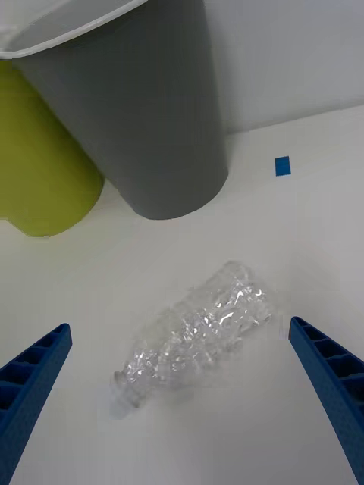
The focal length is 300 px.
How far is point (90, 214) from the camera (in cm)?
46.1
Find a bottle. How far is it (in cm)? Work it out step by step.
Pixel: (197, 334)
Edges: (115, 398), (258, 285)
Size in pixels = √((258 - 115)² + (398 - 285)²) = 182 px
True size ≈ 16.6 cm
Distance from the camera = focal length · true size / size in pixels = 300 · 16.6 / 182 = 27.4 cm
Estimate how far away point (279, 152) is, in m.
0.410
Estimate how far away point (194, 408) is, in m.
0.248
